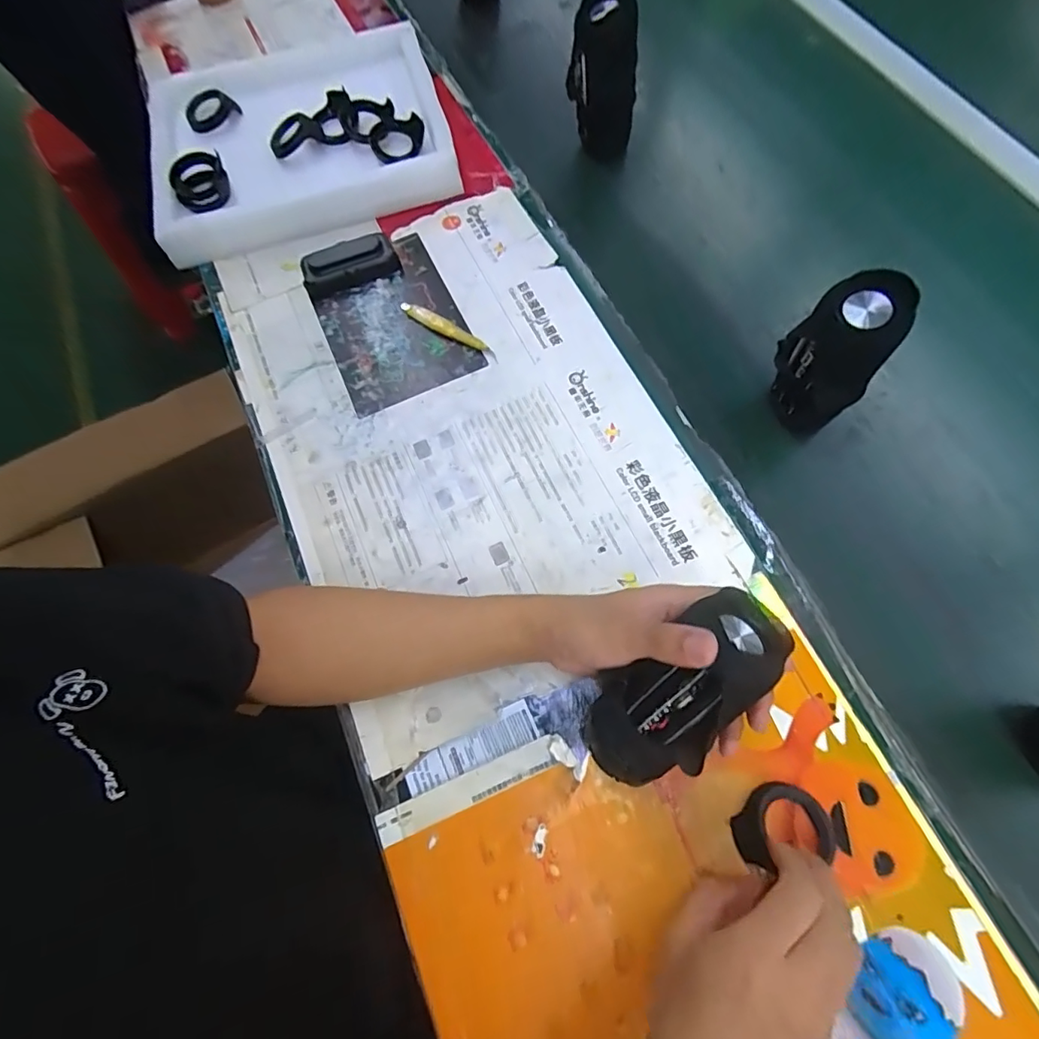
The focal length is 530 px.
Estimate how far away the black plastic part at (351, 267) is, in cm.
58.9
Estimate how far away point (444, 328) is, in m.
0.557
